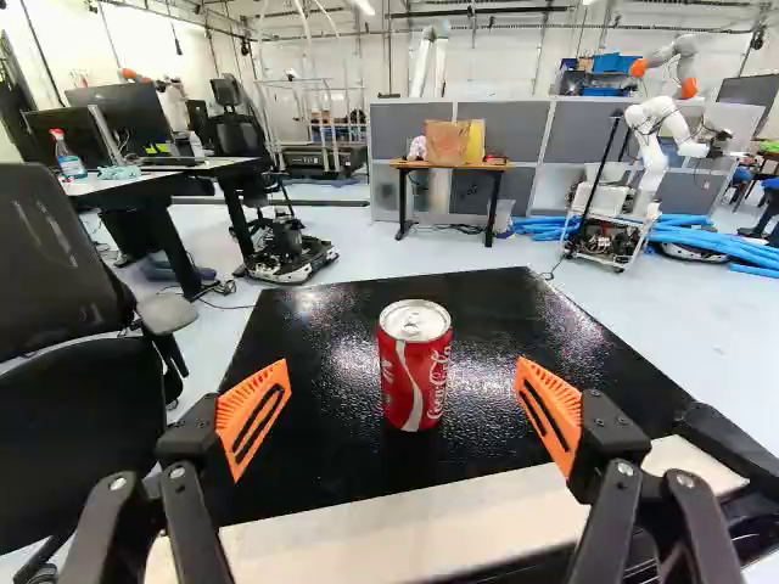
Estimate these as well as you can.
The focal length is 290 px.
[request] Ignore everything else; how wide is the red drink can, in mm? No need to be exact.
[reply] 50 mm
[request] Camera-to-desk range, in mm? No need to be exact.
[reply] 1472 mm
[request] How long is the red drink can please, in mm? No need to be exact.
[reply] 111 mm
[request] Give me the range from the camera to the red drink can. I need it in mm. No need to be exact.
[reply] 211 mm
